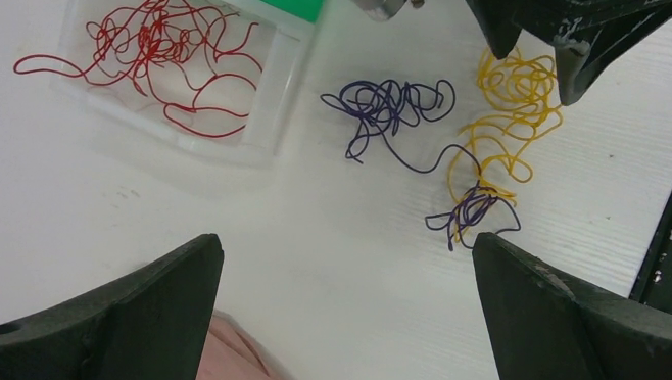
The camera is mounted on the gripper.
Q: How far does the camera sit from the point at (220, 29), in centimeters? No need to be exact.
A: ~39 centimeters.
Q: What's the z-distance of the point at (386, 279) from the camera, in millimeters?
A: ~381 millimeters.
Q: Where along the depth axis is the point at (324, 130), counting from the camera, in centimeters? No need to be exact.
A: ~38 centimeters.
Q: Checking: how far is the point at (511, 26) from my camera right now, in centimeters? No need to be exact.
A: ~25 centimeters.
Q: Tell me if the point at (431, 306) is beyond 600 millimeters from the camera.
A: No.
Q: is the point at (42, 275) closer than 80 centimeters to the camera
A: Yes.
